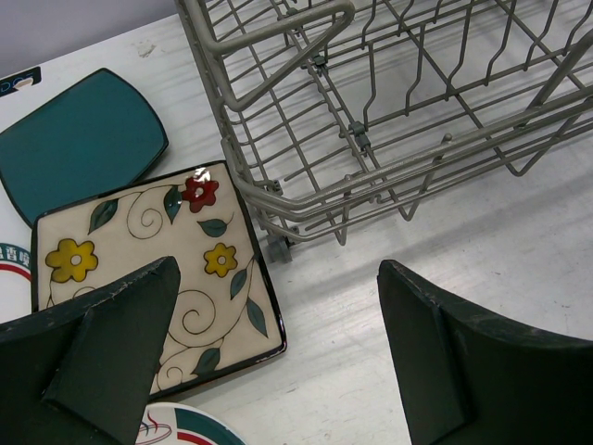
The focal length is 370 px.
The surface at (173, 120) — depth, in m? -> About 0.440 m.
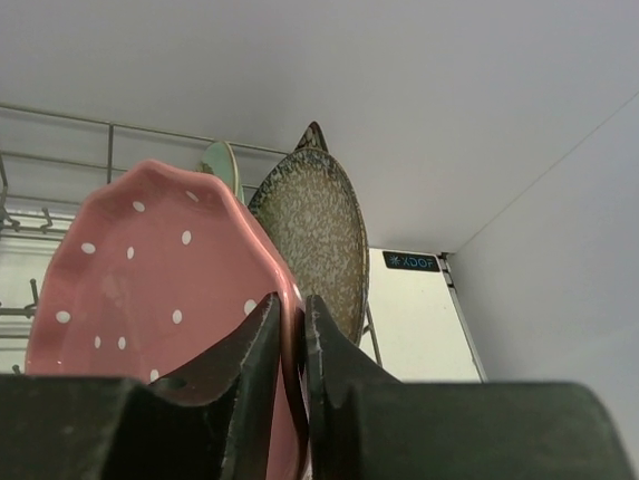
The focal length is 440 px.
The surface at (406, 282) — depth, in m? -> About 0.712 m.
